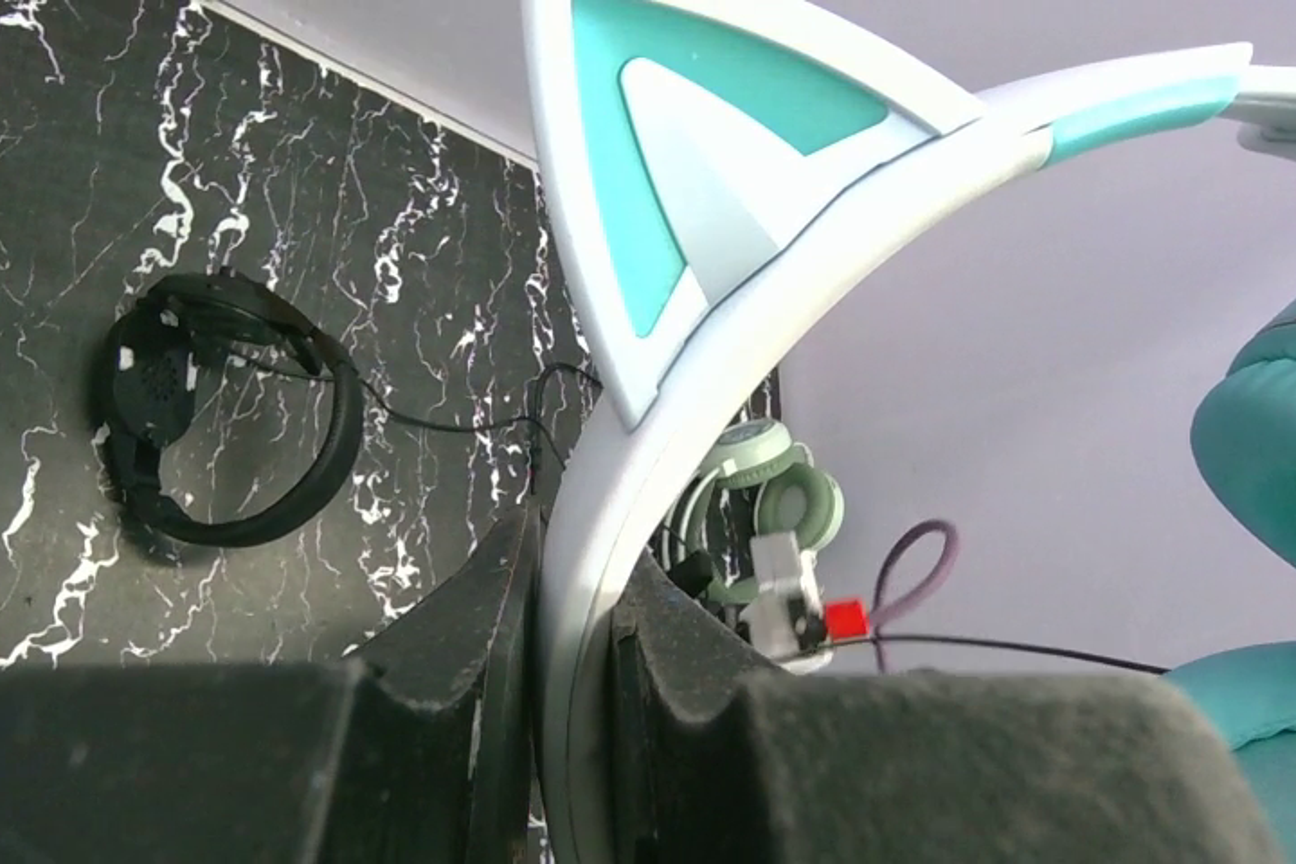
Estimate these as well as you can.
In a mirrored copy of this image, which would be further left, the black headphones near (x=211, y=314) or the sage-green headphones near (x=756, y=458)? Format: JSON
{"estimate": "the sage-green headphones"}
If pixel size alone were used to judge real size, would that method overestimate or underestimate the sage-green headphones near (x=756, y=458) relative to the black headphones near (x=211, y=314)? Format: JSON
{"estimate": "underestimate"}
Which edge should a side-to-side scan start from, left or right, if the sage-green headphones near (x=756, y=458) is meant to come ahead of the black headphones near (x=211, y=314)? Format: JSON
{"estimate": "right"}
